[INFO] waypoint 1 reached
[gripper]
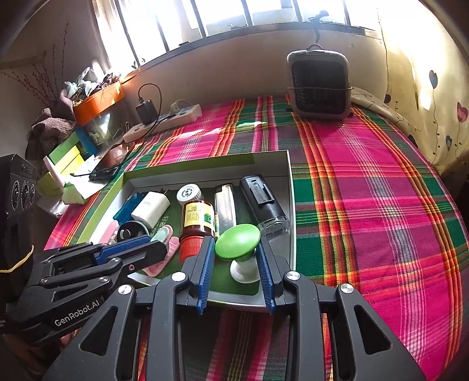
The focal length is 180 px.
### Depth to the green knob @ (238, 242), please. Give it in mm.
113 mm

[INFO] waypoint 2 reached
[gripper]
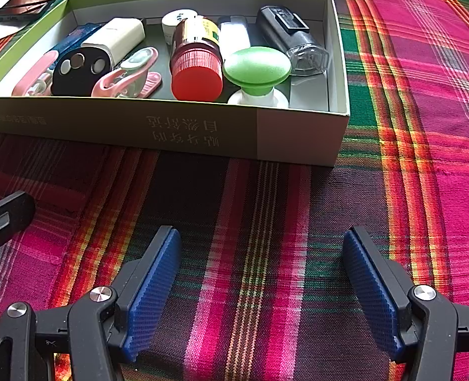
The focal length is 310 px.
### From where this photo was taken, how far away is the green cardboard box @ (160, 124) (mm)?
135 mm

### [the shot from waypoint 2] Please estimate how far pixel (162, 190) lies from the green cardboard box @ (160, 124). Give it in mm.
31 mm

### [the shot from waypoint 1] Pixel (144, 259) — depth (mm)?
119 mm

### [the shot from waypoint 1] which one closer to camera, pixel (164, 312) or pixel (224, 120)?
pixel (164, 312)

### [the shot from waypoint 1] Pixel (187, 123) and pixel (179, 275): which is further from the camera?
pixel (187, 123)

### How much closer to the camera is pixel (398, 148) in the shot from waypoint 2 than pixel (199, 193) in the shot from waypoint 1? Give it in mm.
46 mm

